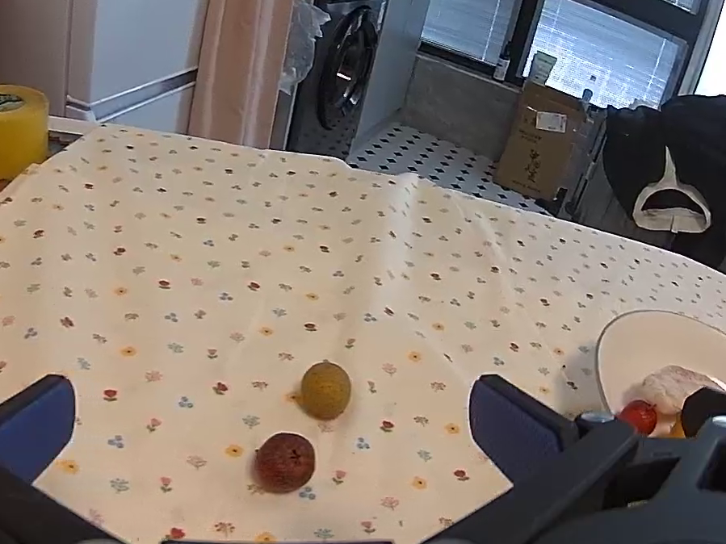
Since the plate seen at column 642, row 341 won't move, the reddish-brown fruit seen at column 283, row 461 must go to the right in the image to meet it.
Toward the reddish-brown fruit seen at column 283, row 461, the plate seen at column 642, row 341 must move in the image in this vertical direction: down.
